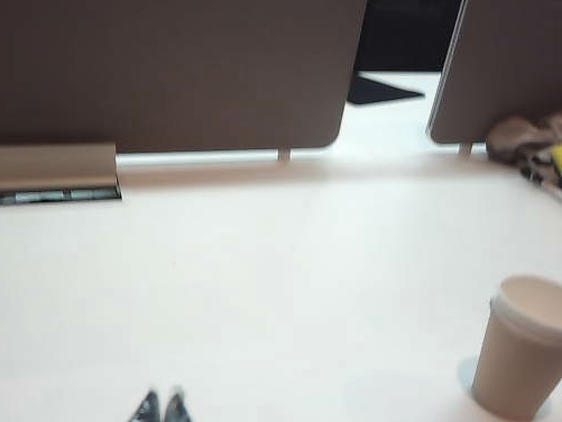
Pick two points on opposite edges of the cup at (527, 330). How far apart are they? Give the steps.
Real size ≈ 12.2 cm
Endpoints: (508, 417), (539, 278)
Size in the image = sqrt((539 - 508)^2 + (417 - 278)^2) = 142 px
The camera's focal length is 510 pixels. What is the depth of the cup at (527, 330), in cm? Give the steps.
Distance from the camera = focal length * real size / size in the image = 510 * 12.2 / 142 = 43.8 cm
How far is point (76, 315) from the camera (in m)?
0.53
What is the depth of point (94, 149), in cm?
81.8
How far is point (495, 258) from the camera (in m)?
0.69
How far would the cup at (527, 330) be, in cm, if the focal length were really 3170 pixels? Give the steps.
Distance from the camera = focal length * real size / size in the image = 3170 * 12.2 / 142 = 272.4 cm
